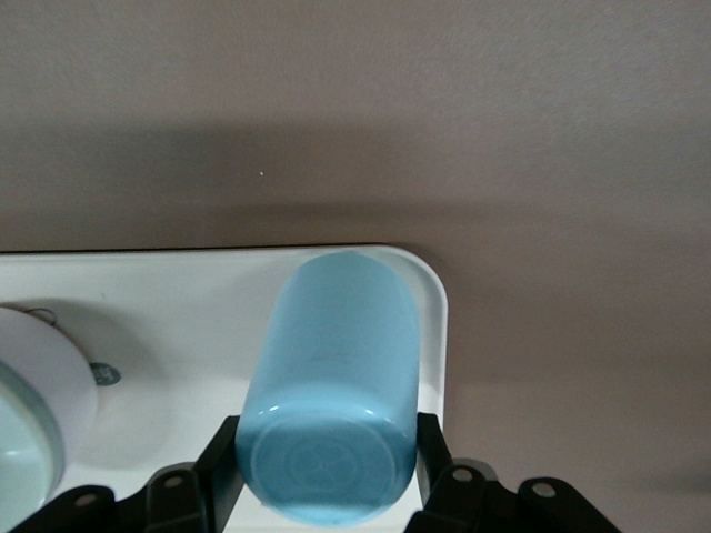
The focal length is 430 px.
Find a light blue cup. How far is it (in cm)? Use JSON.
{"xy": [327, 446], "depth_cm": 12.4}
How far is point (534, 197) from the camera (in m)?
0.21
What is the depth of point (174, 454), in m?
0.27
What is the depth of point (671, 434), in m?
0.25
